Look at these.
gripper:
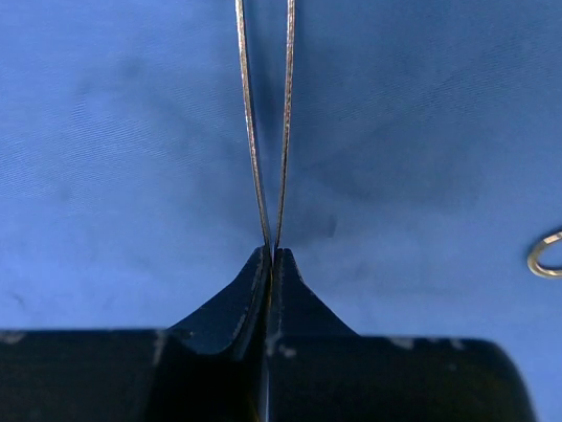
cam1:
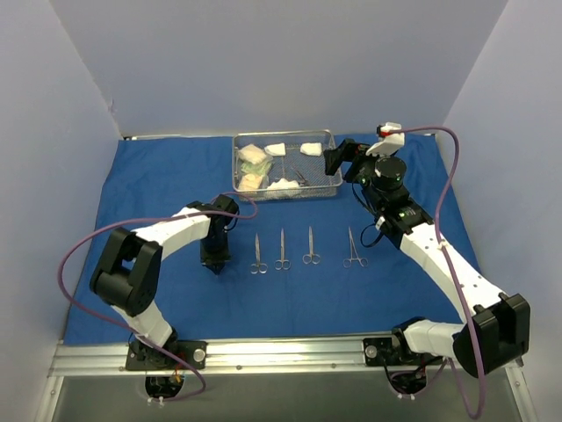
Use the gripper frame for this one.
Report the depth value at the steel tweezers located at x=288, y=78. 10.6 cm
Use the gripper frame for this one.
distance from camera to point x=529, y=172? 12.1 cm
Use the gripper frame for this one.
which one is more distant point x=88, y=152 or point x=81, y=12 Point x=88, y=152
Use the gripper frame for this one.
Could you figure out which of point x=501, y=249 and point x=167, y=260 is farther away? Point x=167, y=260
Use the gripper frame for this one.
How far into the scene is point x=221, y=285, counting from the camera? 17.9 cm
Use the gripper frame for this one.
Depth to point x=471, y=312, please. 17.8 cm
